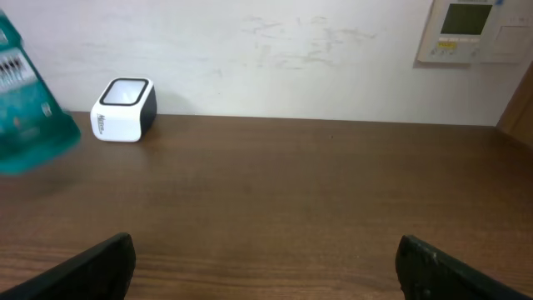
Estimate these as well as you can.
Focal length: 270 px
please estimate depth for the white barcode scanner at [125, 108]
Its depth is about 19.0 inches.
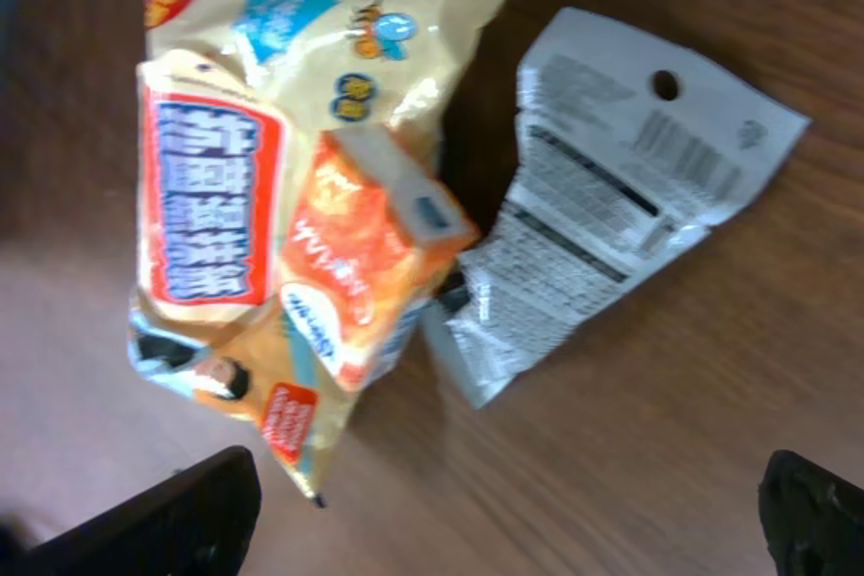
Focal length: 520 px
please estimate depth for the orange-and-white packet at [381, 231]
Its depth is about 5.6 inches.
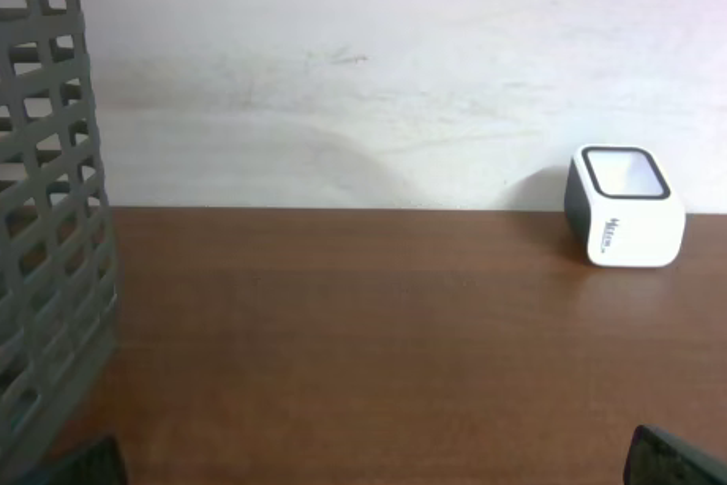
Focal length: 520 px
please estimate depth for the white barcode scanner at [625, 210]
Its depth is about 19.0 inches.
